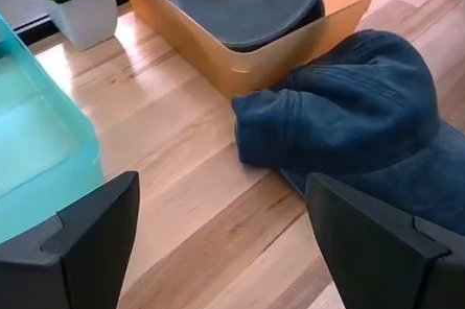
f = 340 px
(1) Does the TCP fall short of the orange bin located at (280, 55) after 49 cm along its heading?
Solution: no
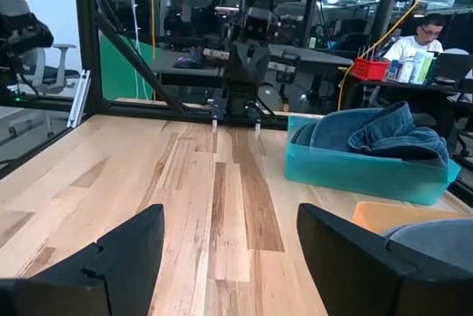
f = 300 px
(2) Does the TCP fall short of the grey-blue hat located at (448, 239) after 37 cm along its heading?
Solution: no
